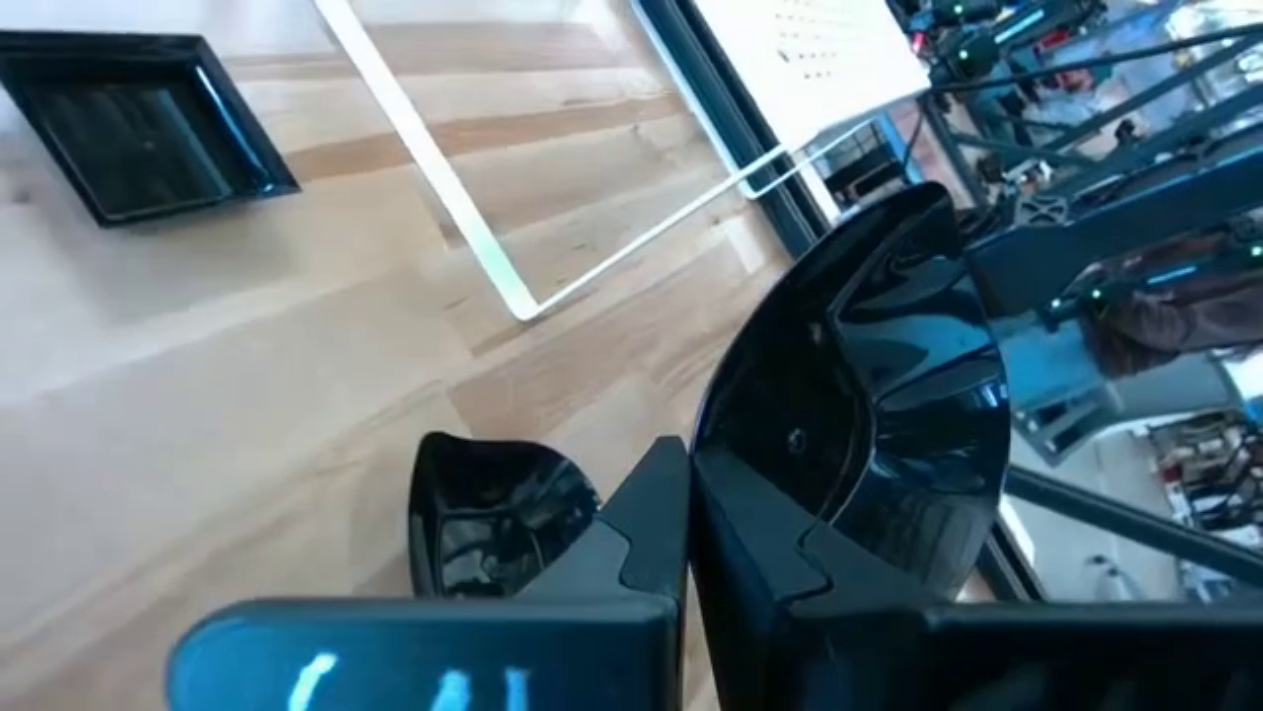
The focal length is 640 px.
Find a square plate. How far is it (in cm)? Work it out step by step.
Location: (133, 107)
Edge pixels: (61, 169), (219, 64)
Apparent size = sqrt((219 - 61)**2 + (169 - 64)**2) = 190 px
Physical size ~ 6.3 cm
Depth = focal length * physical size / apparent size = 640 * 6.3 / 190 = 21.2 cm
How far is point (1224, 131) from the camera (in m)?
0.38
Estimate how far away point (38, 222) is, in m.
0.18
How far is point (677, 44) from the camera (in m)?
0.54
